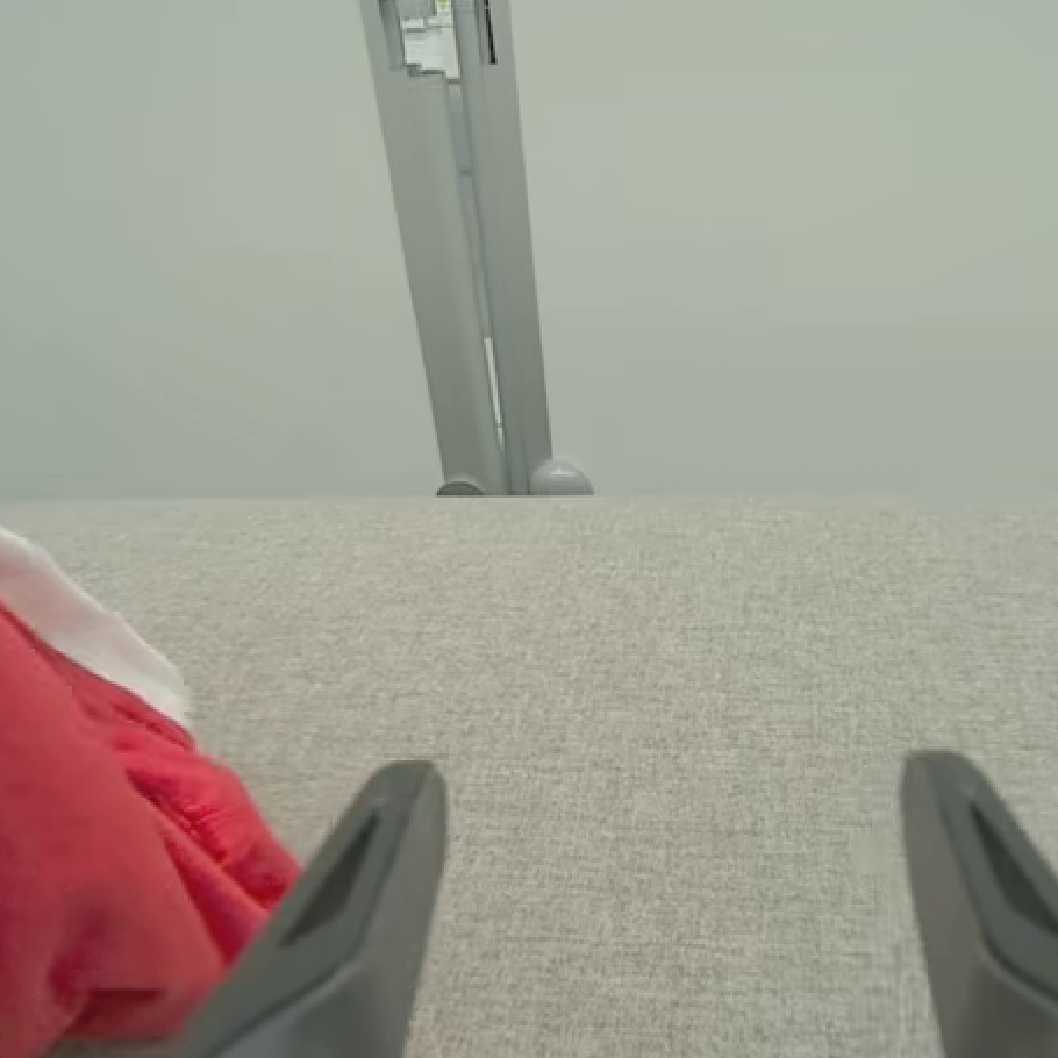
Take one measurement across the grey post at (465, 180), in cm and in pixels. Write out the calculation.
Physical size ≈ 7.5 cm
Edge pixels: (392, 192), (525, 172)
Size in the image = √((525 - 392)² + (192 - 172)²) = 134 px
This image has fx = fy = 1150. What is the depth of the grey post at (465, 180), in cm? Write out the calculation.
Distance = focal length × physical size / size in the image = 1150 × 7.5 / 134 = 64.4 cm
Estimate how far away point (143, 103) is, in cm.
61.9
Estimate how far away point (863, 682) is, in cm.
29.2
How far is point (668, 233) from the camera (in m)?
0.643
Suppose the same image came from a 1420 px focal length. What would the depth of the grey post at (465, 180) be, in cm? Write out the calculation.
Distance = focal length × physical size / size in the image = 1420 × 7.5 / 134 = 79.5 cm
